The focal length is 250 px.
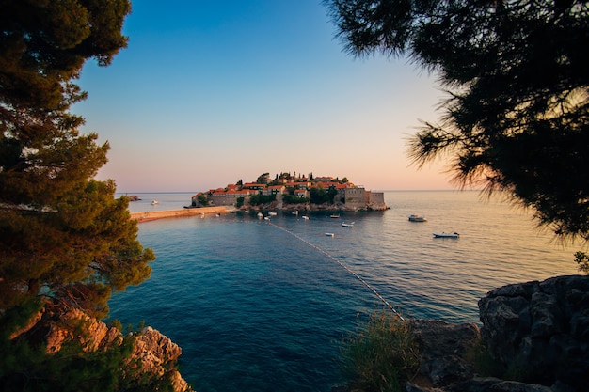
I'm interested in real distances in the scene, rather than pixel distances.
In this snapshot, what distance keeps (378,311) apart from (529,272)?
63.2ft

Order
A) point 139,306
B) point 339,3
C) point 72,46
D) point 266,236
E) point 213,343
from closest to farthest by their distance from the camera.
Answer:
point 339,3
point 72,46
point 213,343
point 139,306
point 266,236

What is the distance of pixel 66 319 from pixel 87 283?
6.06 feet

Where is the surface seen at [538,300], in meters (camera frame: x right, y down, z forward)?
(6.45, 2.76, 6.65)

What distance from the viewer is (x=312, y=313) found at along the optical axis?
15.4 meters

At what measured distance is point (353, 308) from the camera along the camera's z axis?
629 inches

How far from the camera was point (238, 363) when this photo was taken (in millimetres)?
10875

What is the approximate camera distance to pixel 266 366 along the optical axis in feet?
35.0

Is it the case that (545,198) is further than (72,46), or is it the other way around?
(72,46)

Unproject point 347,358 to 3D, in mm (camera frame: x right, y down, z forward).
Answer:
(1879, 5755, 8906)

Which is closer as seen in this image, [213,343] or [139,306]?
[213,343]

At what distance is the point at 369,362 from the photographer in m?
7.78

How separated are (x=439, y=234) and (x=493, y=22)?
145ft

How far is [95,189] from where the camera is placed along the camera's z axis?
26.2 ft

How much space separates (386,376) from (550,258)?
33603mm

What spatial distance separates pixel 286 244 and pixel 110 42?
107 feet

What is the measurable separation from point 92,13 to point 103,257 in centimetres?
733

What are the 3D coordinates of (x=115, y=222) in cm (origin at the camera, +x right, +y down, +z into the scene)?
(-544, 80, 765)

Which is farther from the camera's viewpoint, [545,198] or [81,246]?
[81,246]

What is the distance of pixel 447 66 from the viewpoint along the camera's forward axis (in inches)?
172

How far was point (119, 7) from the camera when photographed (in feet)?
21.0

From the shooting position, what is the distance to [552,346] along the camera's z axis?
5676 millimetres

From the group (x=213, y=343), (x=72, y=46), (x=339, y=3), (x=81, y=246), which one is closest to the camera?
(x=339, y=3)
